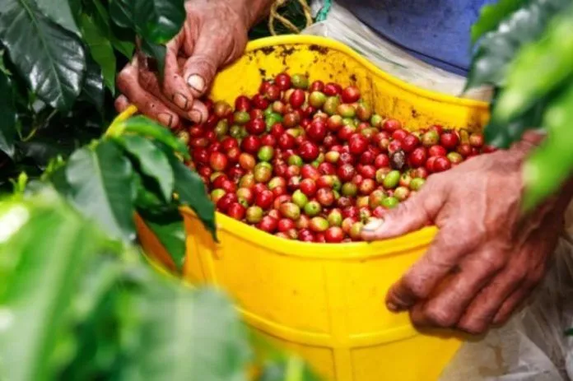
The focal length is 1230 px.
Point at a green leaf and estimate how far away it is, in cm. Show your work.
Pixel: (103, 188)
Opposite edges: (86, 147), (125, 239)
Size in pixels = sqrt((125 - 86)^2 + (239 - 147)^2) = 100 px
Actual size: about 9.0 cm
Distance from the camera = focal length * actual size / size in pixels = 1230 * 9.0 / 100 = 110.7 cm
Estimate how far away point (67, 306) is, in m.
0.906
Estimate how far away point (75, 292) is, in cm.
91.9
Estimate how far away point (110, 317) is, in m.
0.942
